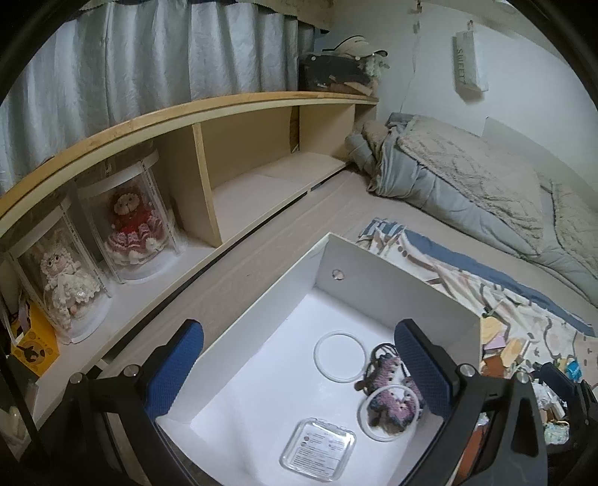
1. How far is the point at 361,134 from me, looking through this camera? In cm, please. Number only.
77.0
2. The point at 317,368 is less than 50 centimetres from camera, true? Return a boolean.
true
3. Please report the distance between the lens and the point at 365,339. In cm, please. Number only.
32.1
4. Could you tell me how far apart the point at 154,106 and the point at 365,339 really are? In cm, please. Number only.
70.6
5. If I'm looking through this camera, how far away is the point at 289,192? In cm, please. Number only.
62.9
